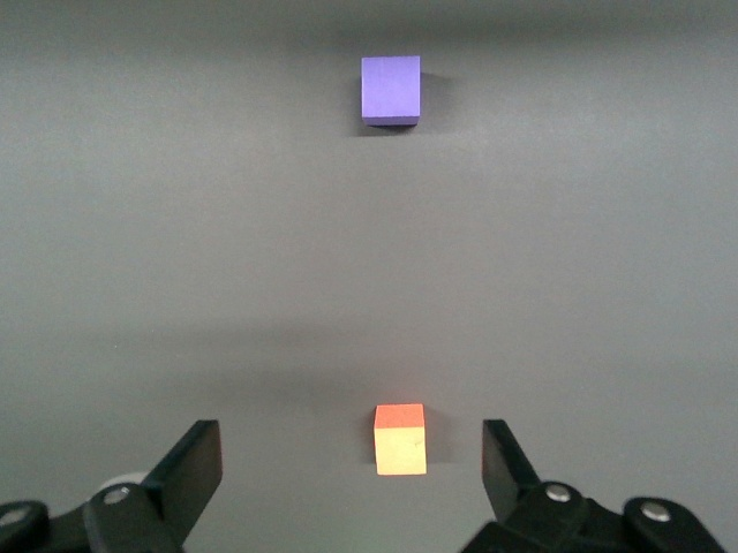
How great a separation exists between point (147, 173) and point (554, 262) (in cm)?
51.3

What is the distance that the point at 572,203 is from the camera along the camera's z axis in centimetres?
52.6

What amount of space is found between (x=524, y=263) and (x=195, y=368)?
1.468 ft

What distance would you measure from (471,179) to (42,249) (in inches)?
21.96

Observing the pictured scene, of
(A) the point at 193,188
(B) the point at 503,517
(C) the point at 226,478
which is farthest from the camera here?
(C) the point at 226,478

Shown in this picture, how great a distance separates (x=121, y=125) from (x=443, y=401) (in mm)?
533

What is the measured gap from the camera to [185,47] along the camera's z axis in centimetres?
52.2

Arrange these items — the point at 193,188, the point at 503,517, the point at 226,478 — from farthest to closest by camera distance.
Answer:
the point at 226,478 > the point at 193,188 > the point at 503,517

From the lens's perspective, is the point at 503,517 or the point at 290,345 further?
the point at 290,345

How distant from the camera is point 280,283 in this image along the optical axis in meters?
0.567

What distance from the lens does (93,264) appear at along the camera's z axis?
0.578m

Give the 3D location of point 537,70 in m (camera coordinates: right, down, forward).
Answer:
(0.188, -0.236, 0.502)

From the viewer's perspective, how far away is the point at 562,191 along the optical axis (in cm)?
52.4

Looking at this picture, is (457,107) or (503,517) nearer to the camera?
(503,517)

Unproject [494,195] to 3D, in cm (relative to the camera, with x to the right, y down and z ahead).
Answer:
(14.5, -9.9, 53.0)

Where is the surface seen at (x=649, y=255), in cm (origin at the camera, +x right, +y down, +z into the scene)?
(33.3, -2.8, 53.1)

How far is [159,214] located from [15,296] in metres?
0.238

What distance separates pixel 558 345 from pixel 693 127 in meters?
0.293

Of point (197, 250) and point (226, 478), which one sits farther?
point (226, 478)

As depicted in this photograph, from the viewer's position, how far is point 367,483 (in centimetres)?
61.2

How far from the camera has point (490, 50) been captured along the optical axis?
1.645ft

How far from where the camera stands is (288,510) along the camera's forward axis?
62.8 cm

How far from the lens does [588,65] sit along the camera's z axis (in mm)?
498
